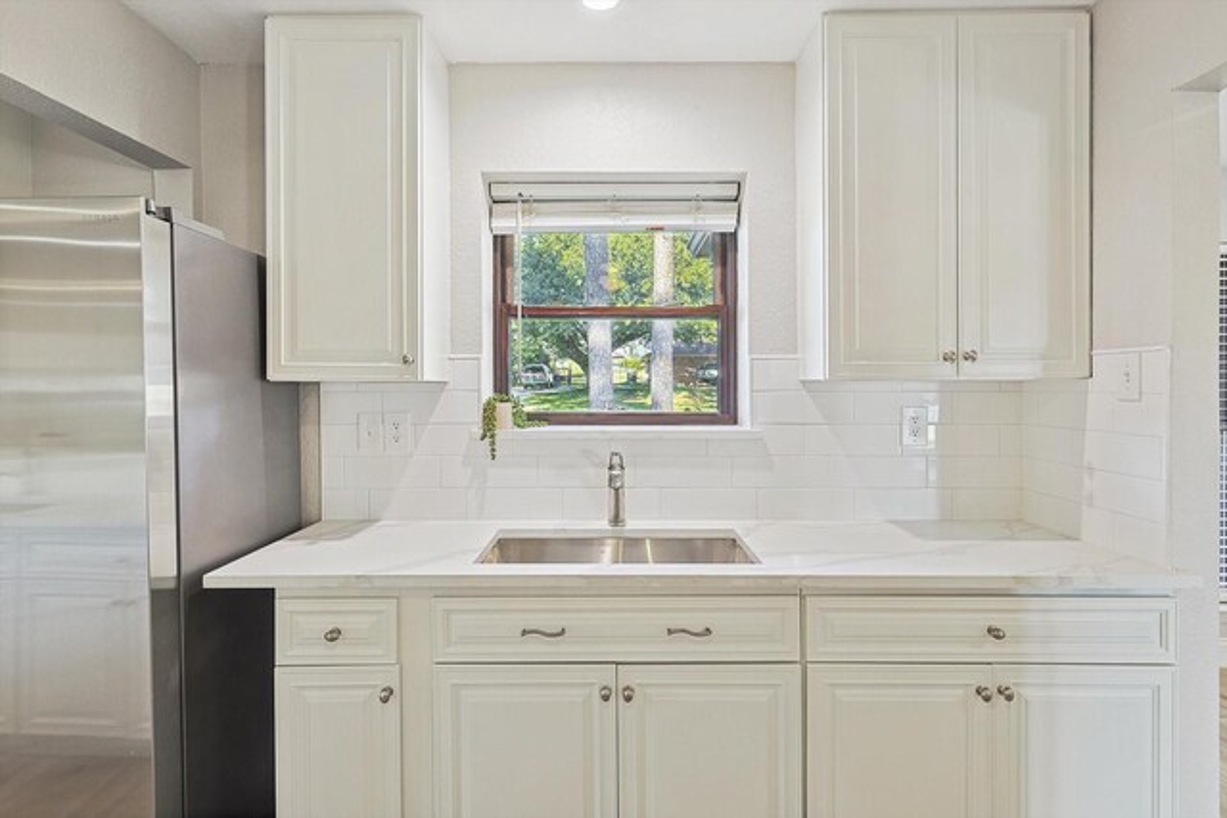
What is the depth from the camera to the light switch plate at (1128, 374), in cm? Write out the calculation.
Edges: (1129, 353), (1129, 401)
Real size across the line of sight ≈ 12.2 cm
Apparent size = 401 - 353 = 48 px
Focal length ≈ 800 px
Distance from the camera = focal length × real size / apparent size = 800 × 12.2 / 48 = 203.3 cm
